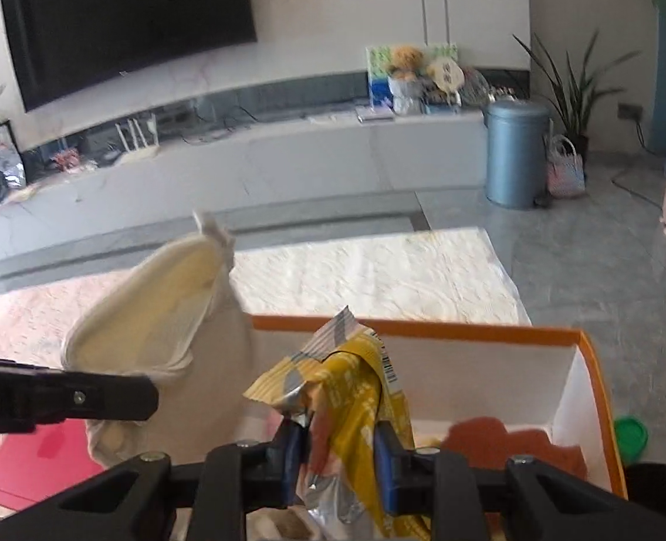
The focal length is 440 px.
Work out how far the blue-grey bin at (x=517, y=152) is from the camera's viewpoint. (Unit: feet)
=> 4.9ft.
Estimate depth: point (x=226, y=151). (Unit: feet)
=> 5.6ft.
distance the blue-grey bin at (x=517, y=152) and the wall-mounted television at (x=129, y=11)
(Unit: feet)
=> 5.5ft.
